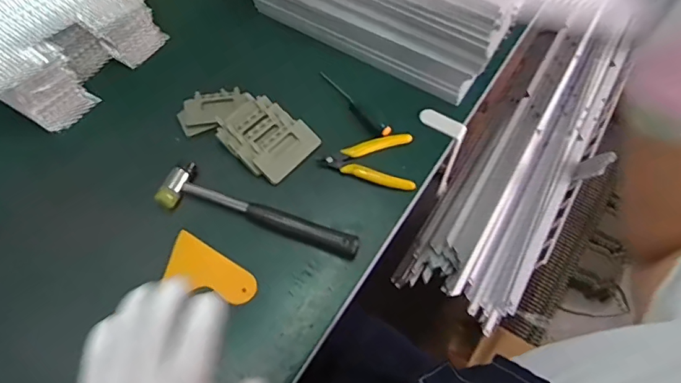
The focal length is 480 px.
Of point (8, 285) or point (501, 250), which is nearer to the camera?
point (8, 285)

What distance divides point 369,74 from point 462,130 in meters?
0.18

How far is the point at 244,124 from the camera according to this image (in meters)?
0.60

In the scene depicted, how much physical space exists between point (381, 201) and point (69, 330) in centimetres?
35.8

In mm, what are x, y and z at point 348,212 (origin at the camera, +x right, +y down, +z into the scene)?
(9, 26, 576)

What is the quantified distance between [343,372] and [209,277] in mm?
190

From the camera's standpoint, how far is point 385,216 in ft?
1.89

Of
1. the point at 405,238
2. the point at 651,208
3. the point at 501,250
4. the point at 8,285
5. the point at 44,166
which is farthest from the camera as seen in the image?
the point at 405,238

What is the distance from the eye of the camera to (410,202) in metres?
0.58

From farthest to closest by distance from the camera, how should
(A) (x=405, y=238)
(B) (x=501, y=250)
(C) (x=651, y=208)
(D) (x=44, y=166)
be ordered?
(A) (x=405, y=238) > (B) (x=501, y=250) > (D) (x=44, y=166) > (C) (x=651, y=208)

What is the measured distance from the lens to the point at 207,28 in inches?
28.31

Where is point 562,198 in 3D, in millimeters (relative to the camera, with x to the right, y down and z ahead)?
(359, 11, 780)

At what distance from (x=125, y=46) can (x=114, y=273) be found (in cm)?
32.0

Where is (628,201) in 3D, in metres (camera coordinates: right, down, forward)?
(0.229, 0.008, 0.385)

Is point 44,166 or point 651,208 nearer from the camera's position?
point 651,208

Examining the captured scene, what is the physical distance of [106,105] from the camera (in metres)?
0.66

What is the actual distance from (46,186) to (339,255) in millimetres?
356

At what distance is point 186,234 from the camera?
54.6 cm

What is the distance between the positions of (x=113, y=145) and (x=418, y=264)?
0.46 m

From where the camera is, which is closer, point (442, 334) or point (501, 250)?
point (501, 250)

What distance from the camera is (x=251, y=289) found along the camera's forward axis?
52.4 centimetres

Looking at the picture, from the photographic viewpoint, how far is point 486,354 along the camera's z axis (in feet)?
2.38

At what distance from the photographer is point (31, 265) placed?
52.0 centimetres
